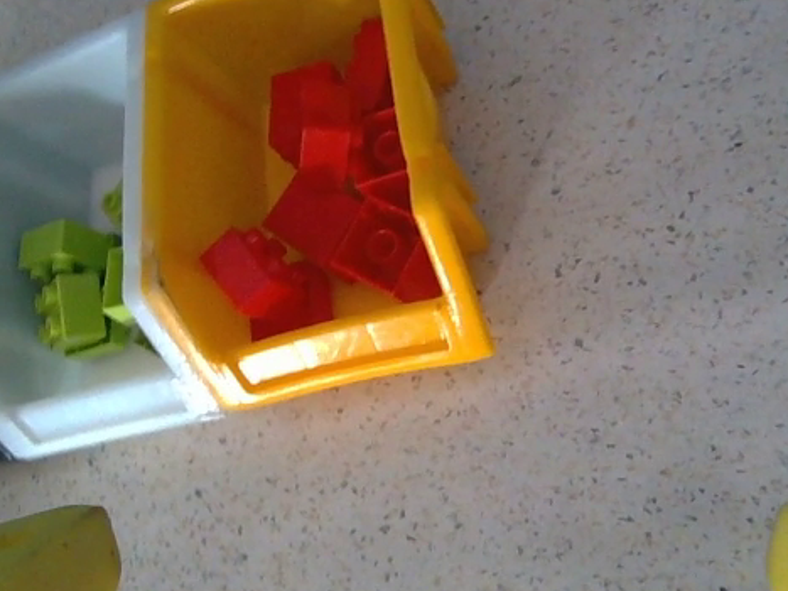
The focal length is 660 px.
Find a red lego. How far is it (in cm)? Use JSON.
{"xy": [247, 264], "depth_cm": 26.3}
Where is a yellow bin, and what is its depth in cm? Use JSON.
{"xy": [284, 10], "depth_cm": 29.6}
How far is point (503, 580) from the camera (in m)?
0.25
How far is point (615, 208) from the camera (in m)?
0.28
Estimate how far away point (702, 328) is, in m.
0.25
